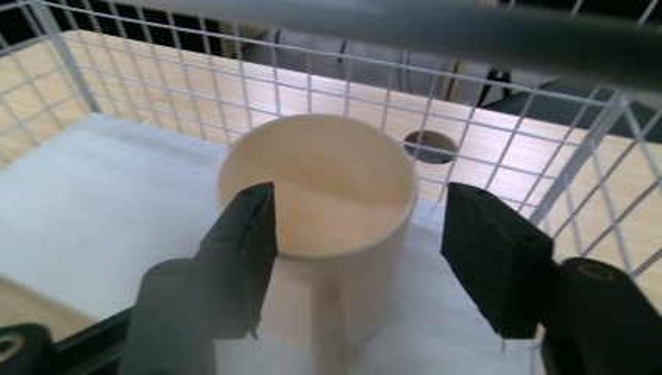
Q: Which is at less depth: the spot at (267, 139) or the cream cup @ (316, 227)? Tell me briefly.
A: The spot at (267, 139), it seems.
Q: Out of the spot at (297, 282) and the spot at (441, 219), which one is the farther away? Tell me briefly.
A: Probably the spot at (441, 219).
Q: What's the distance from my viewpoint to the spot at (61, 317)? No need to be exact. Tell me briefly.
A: Around 20 cm.
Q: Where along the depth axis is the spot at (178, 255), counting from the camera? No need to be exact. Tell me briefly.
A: Depth: 22 cm.
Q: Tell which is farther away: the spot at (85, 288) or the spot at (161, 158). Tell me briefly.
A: The farther one is the spot at (161, 158).
